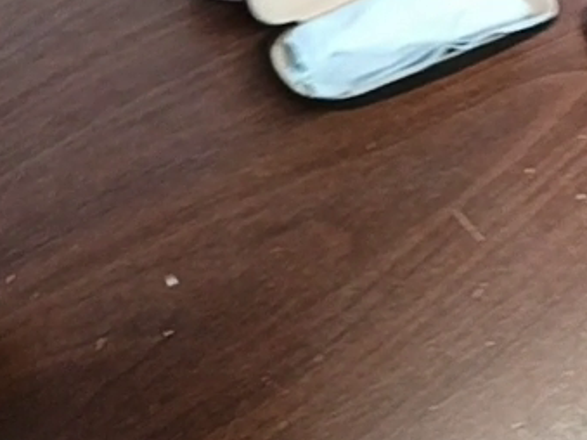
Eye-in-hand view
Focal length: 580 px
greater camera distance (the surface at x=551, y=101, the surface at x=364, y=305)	The surface at x=551, y=101
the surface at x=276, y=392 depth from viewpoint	22.3 cm
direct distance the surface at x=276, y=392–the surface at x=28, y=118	17.0 cm
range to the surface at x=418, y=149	26.5 cm
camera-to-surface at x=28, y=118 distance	25.9 cm
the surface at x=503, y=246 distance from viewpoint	25.0 cm
